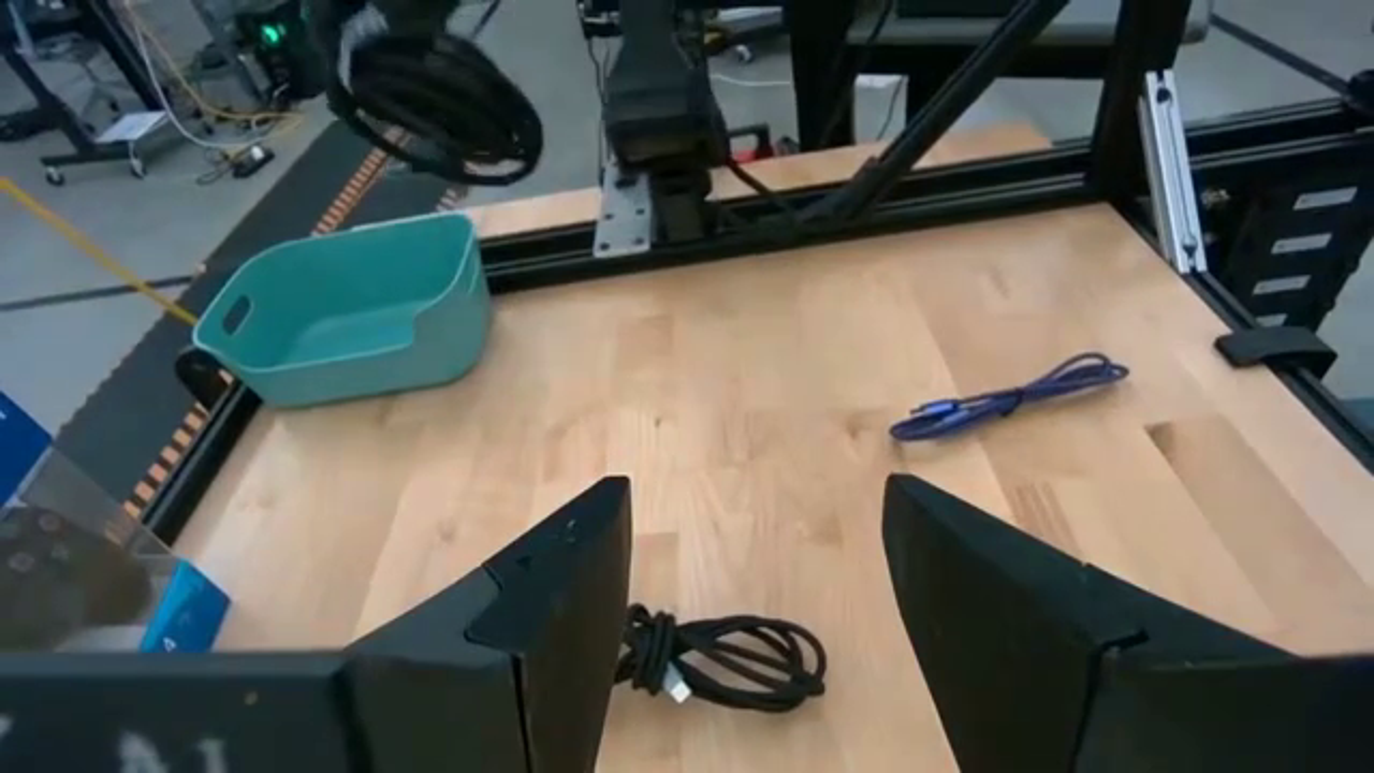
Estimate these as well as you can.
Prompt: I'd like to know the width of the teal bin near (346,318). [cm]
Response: 21.2 cm

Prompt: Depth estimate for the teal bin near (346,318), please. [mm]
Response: 622 mm

